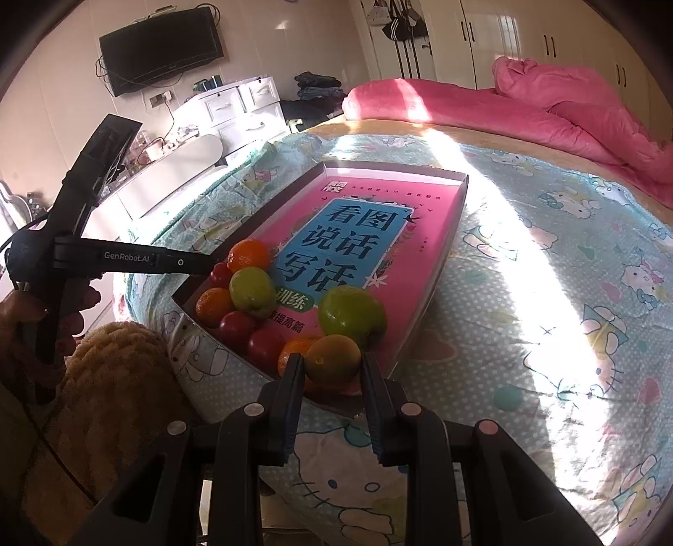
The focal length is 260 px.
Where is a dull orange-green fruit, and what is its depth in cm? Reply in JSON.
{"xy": [332, 359], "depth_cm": 11.2}
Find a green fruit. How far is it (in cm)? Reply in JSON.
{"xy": [349, 311], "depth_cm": 16.1}
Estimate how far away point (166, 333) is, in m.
0.256
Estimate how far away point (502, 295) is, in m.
0.189
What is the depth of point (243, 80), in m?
1.048
